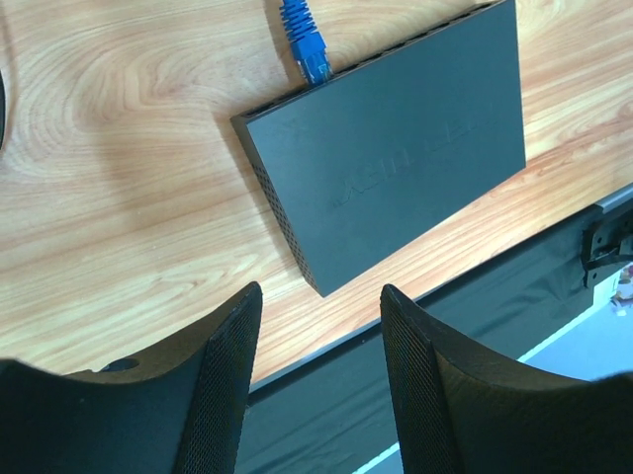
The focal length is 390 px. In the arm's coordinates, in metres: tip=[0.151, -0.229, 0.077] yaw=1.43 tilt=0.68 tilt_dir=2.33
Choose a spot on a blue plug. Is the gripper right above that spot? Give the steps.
Blue plug: at (307, 39)
Where the gripper would land: (263, 238)
Offset right in the picture ≈ 0.018 m
Offset up in the picture ≈ 0.095 m
Picture right, in the arm's axes = (cos(yaw), sin(yaw)) = (cos(1.43), sin(1.43)) = (0.140, 0.990)
Picture up, in the arm's axes = (-sin(yaw), cos(yaw)) = (-0.990, 0.140)
Move = offset right × picture right + offset up × picture up = 0.018 × (0.140, 0.990) + 0.095 × (-0.990, 0.140) = (-0.092, 0.031) m
Goal = tip + move = (0.151, -0.229) + (-0.092, 0.031) = (0.059, -0.198) m
Length of the move = √((-0.092)² + 0.031²) = 0.097 m
Lined up (within 0.02 m)? 0.097 ≥ 0.02, so no
